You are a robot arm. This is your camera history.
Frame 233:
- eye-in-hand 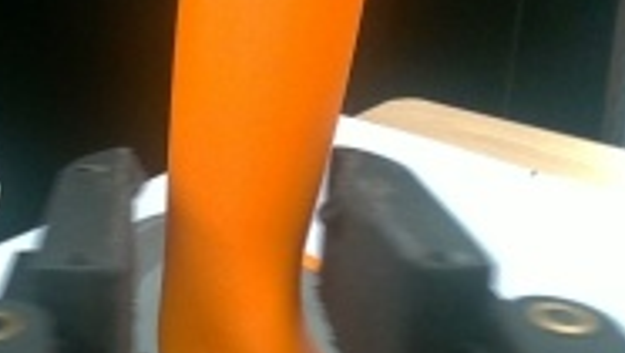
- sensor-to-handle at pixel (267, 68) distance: 88 mm
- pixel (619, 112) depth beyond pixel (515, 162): 1046 mm
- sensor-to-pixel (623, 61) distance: 1545 mm
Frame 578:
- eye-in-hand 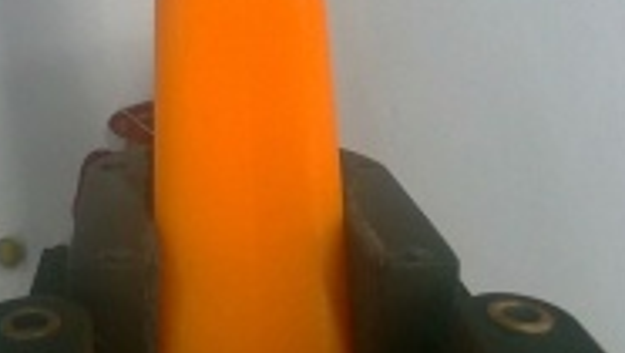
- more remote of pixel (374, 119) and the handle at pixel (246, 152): pixel (374, 119)
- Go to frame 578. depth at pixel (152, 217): 77 mm
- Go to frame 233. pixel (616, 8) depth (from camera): 1455 mm
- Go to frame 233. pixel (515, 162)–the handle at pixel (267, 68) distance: 481 mm
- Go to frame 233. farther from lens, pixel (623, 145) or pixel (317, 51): pixel (623, 145)
